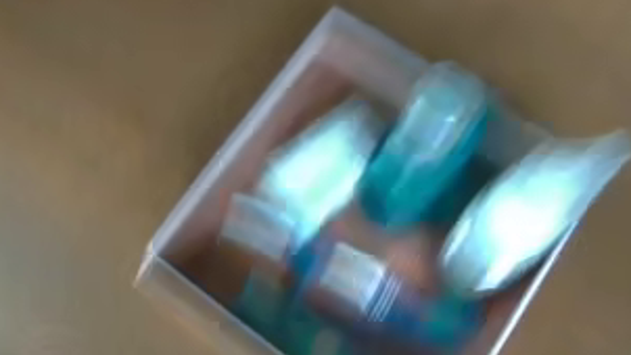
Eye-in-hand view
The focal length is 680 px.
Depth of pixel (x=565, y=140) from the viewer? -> About 50.3 cm
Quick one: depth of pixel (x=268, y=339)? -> About 46.4 cm
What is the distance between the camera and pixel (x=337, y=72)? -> About 46.7 cm
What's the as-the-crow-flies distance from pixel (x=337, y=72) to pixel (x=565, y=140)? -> About 17.6 cm
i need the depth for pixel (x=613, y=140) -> About 50.1 cm
